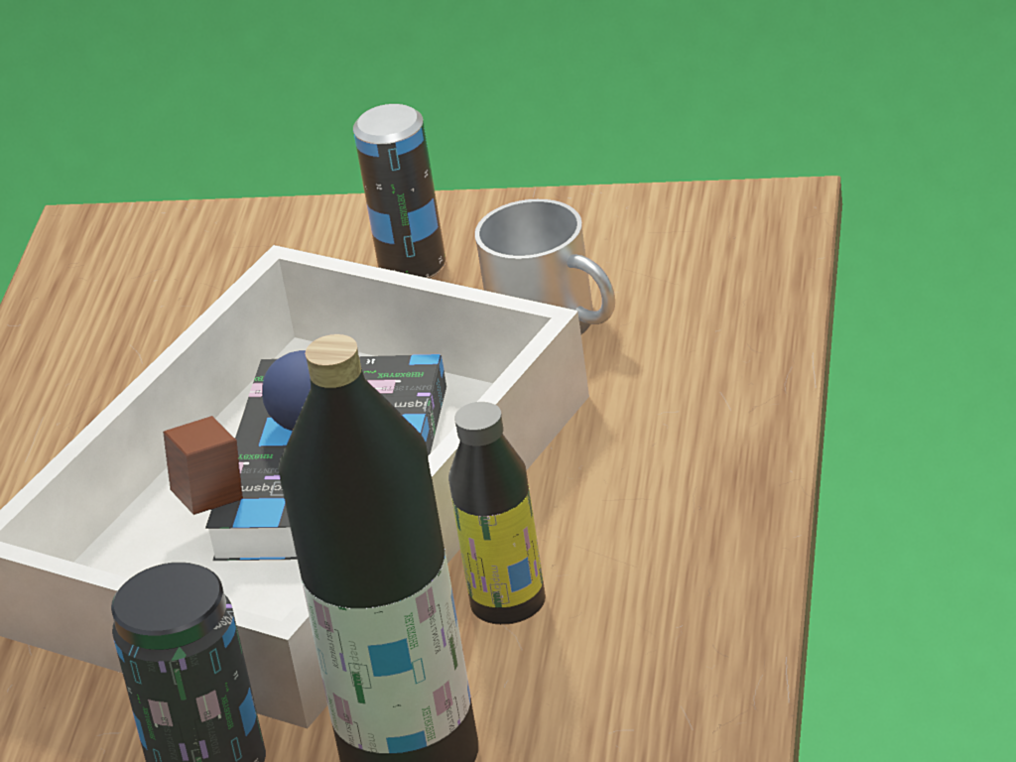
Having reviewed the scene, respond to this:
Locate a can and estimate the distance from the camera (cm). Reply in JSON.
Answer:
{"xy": [400, 190], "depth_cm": 232.7}

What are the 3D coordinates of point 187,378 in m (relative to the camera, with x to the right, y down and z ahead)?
(-0.230, -0.002, 2.221)

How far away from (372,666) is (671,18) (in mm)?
2813

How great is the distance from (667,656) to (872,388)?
1799 millimetres

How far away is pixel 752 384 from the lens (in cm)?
221.8

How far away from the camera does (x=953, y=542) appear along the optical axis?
11.457 ft

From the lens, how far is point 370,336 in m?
2.293

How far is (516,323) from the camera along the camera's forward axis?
2.207 m

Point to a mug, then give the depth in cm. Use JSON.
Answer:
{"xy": [542, 258], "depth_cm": 224.2}

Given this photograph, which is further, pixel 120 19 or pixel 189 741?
pixel 120 19

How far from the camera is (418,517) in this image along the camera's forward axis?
180.4 cm

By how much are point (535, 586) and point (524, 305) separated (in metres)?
0.256

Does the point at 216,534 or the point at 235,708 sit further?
the point at 216,534

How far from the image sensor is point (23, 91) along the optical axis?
4620 millimetres

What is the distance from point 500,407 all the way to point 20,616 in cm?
35.3

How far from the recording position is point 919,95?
14.063 feet

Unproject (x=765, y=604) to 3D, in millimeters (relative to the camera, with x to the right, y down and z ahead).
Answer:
(168, 146, 2019)

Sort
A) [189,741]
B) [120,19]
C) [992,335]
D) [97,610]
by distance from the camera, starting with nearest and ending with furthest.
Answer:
[189,741]
[97,610]
[992,335]
[120,19]

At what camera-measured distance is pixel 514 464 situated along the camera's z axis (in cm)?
198.0
